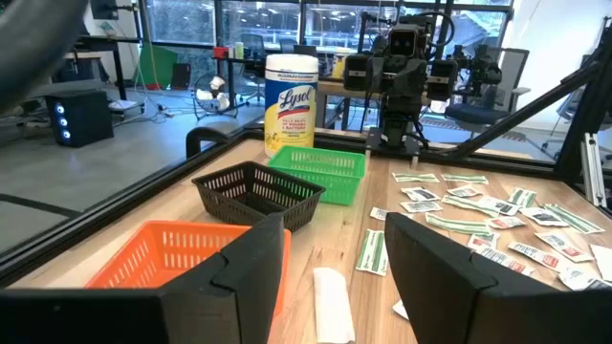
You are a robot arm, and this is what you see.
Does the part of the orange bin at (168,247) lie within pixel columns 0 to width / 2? yes
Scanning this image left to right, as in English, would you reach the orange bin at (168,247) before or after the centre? before
